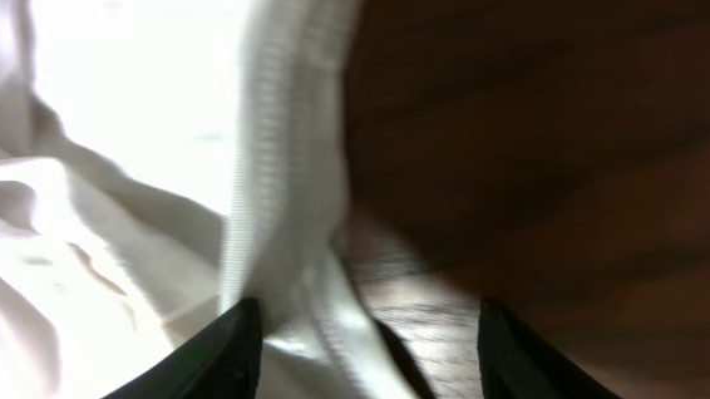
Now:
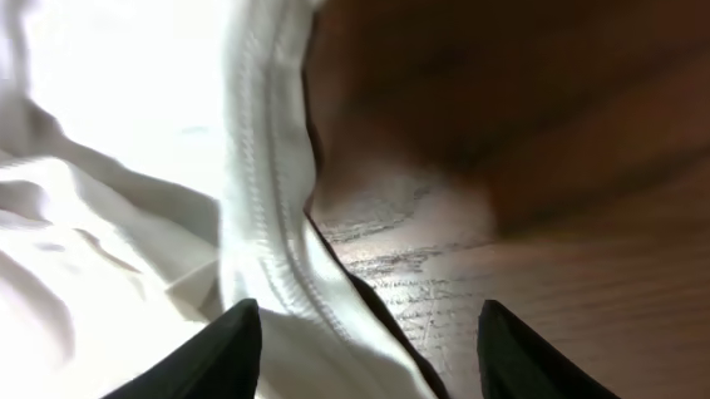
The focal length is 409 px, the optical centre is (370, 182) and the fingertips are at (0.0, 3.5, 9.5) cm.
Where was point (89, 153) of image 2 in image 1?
[90, 156]
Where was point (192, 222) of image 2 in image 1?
[198, 243]
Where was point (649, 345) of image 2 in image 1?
out of view
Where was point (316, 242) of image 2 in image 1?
[340, 279]
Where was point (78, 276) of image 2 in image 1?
[65, 297]
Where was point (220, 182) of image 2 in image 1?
[227, 202]
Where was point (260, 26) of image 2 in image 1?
[287, 15]
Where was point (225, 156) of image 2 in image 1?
[234, 170]
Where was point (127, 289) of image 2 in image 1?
[118, 316]
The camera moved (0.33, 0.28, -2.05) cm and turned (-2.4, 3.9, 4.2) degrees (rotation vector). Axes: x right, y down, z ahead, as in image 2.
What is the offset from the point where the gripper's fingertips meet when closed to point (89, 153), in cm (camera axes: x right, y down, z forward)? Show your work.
Match in image 1: (90, 156)
Lens distortion: small
With the camera's turn undone = (90, 156) rotated by (2.4, -3.9, -4.2) degrees = (44, 160)
Disparity in x = 44 − 89 = -45 px
Pixels from centre = 44 − 370 = -326 px
Depth = (focal length × move right − pixels from centre × move ahead) / disparity = (409 × 0.33 − (-326) × (-2.05)) / (-45) = (134.97 − 668.3) / (-45) = -533.33 / (-45) = 11.9 cm
Right of the camera = (x − centre x) × depth / focal length = (89 − 370) × 11.9 / 409 = -8.2 cm
Down from the camera = (y − centre y) × depth / focal length = (153 − 182) × 11.9 / 409 = -0.8 cm
Offset = (right, down, depth) − fingertips = (-8.2, -0.8, 11.9) − (0.0, 3.5, 9.5) = (-8.2, -4.3, 2.4) cm
Between the fingers? no
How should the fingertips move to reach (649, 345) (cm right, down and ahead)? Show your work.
Match in image 1: out of view, so can't triangulate
Depth by eye ≈ 11.6 cm
Right of the camera = (x − centre x) × depth / focal length = (649 − 370) × 11.6 / 409 = 7.9 cm
Down from the camera = (y − centre y) × depth / focal length = (345 − 182) × 11.6 / 409 = 4.6 cm
Offset = (right, down, depth) − fingertips = (7.9, 4.6, 11.6) − (0.0, 3.5, 9.5) = (7.9, 1.1, 2.1) cm
Between the fingers? no
